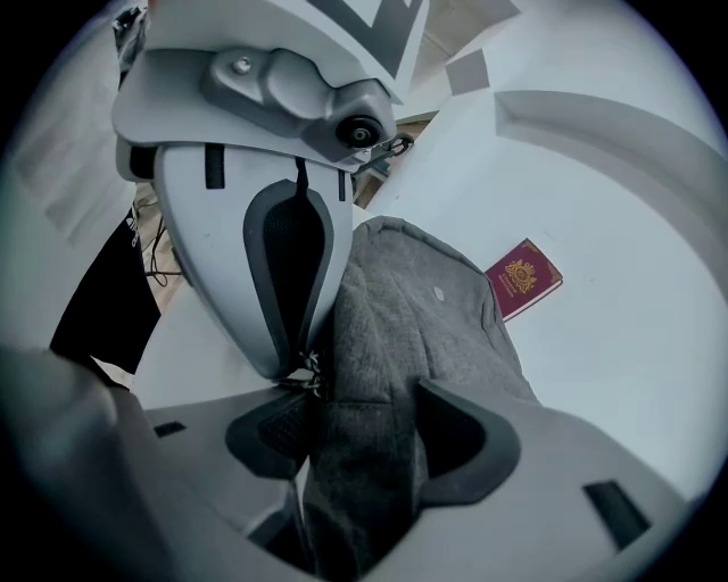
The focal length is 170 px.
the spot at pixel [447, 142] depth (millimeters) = 601
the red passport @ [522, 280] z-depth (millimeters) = 354
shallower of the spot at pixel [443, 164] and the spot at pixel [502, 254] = spot at pixel [502, 254]
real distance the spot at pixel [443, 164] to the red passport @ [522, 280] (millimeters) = 671
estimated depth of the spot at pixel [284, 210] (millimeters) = 67
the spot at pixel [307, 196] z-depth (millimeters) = 64
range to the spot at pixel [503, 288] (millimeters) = 396
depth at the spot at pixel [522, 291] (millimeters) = 347
